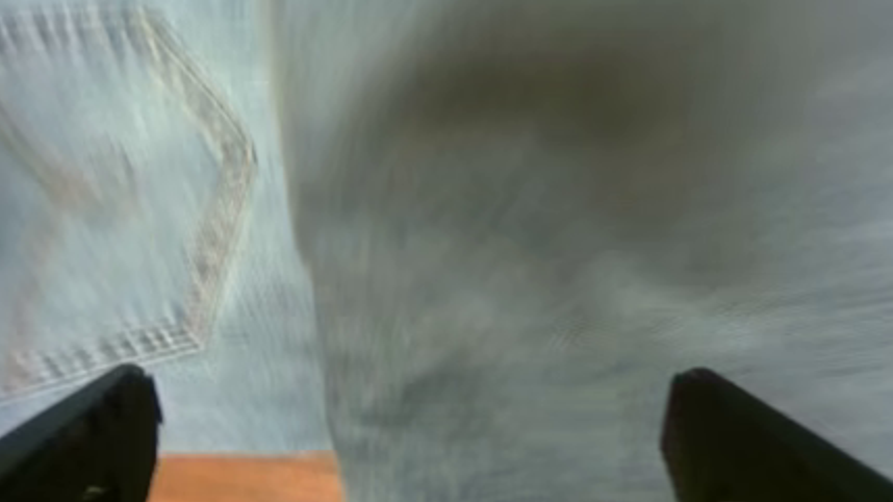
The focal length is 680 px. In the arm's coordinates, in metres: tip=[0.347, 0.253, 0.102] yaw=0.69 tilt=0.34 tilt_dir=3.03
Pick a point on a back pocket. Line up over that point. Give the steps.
Back pocket: at (53, 151)
Spot straight below the gripper: (501, 206)
Error right in the image ≈ -0.161 m
Error up in the image ≈ 0.008 m
Image right, in the arm's axes = (cos(yaw), sin(yaw)) = (cos(0.69), sin(0.69)) = (0.771, 0.637)
Image up, in the arm's axes = (-sin(yaw), cos(yaw)) = (-0.637, 0.771)
Move = error right × image right + error up × image up = -0.161 × (0.771, 0.637) + 0.008 × (-0.637, 0.771) = (-0.129, -0.096) m
Target = tip + move = (0.347, 0.253) + (-0.129, -0.096) = (0.218, 0.157) m
Distance to move = √((-0.129)² + (-0.096)²) = 0.161 m
Lined up already (within 0.02 m)? 0.161 ≥ 0.02, so no
